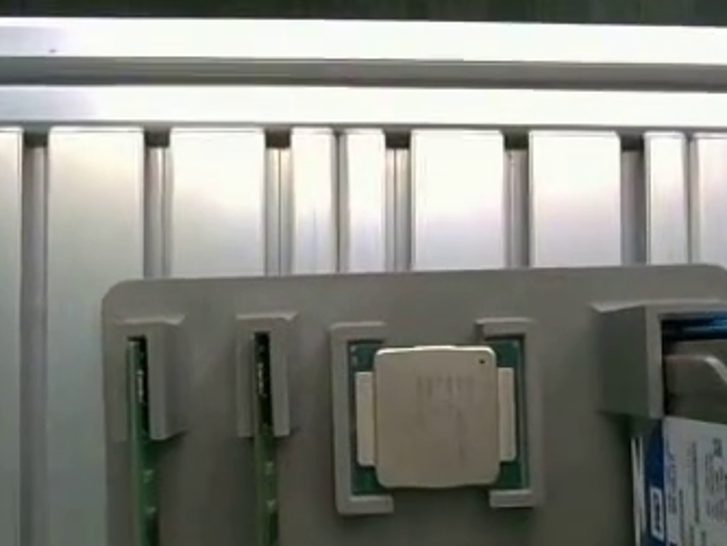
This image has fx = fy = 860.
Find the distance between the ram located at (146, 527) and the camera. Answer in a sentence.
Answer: I'd say 0.246 metres.
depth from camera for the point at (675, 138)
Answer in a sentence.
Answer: I'd say 0.296 metres.
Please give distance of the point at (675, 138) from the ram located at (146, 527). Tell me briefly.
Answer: Approximately 0.214 metres.
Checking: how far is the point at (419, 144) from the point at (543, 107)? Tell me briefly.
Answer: Around 0.044 metres, point to point.
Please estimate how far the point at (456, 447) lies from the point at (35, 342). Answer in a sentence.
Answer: My estimate is 0.140 metres.
